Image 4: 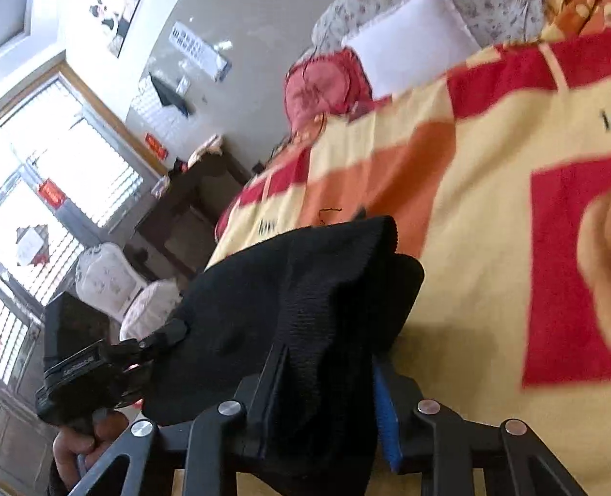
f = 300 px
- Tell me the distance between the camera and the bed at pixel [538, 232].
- 13.6 cm.
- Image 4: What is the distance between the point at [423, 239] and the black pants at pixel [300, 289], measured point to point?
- 12.3 cm.
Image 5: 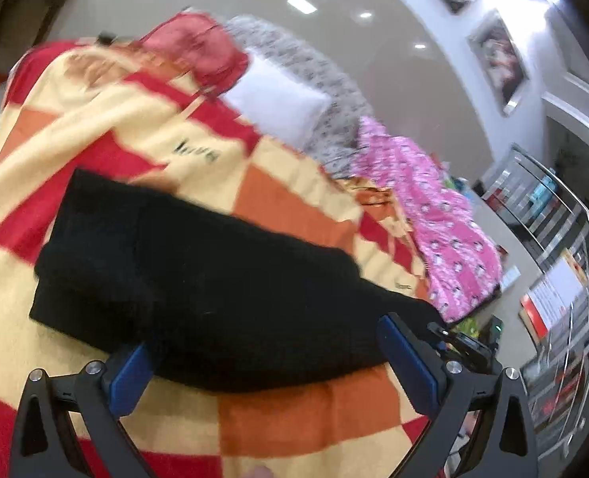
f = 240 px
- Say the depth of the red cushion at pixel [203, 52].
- 61.5 cm.
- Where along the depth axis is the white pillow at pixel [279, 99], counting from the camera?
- 77.6 cm.
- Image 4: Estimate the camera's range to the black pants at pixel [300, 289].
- 12.5 cm.
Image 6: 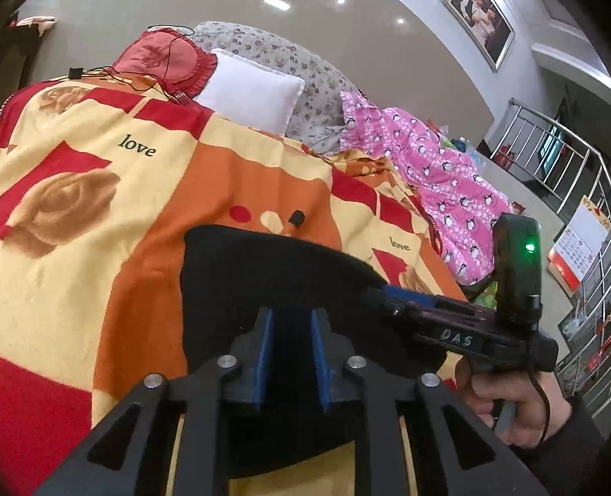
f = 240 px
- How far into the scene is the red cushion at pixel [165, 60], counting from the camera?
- 56.5 cm.
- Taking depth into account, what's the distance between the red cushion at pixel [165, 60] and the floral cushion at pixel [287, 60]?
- 51.4 cm.
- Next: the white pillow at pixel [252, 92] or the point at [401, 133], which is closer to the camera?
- The white pillow at pixel [252, 92].
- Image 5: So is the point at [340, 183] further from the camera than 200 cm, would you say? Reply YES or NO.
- NO.
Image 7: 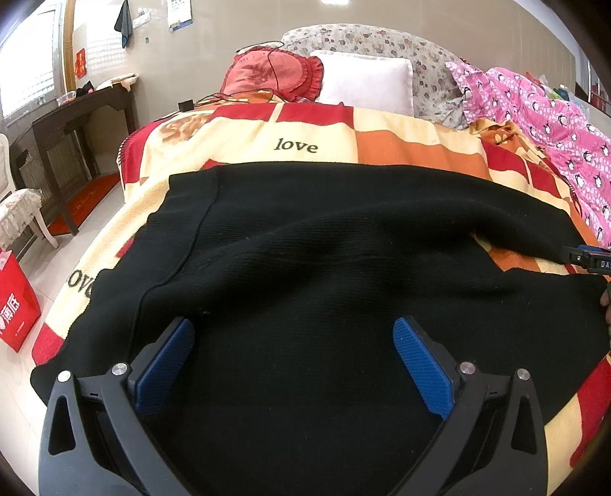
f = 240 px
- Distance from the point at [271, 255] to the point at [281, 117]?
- 27.5 cm.
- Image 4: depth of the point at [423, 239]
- 20.7 cm.
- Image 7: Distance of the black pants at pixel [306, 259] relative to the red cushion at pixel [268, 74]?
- 89.5 cm.
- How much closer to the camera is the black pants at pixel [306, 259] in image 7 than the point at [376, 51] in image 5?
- 90.9 cm.
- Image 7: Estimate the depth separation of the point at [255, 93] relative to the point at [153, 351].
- 62.5 cm.
